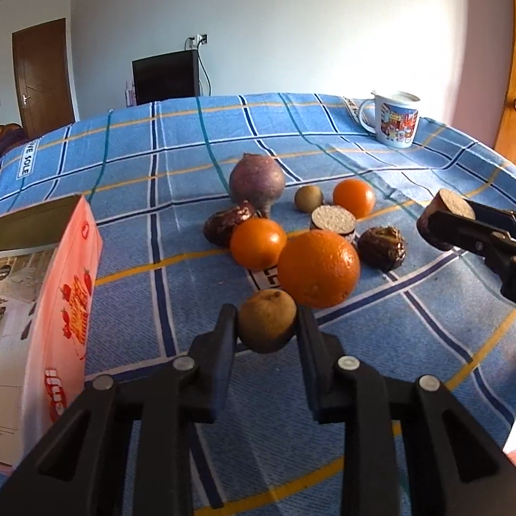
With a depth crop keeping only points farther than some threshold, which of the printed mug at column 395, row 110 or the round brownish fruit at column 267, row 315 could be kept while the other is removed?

The printed mug.

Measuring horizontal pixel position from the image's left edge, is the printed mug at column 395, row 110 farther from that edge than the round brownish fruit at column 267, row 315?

Yes.

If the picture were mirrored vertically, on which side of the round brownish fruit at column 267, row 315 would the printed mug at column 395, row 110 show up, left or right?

Right.

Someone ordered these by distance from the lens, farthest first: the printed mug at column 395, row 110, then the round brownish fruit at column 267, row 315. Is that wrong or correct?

Correct.

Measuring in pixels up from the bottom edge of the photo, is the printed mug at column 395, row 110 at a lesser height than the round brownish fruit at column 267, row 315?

No.

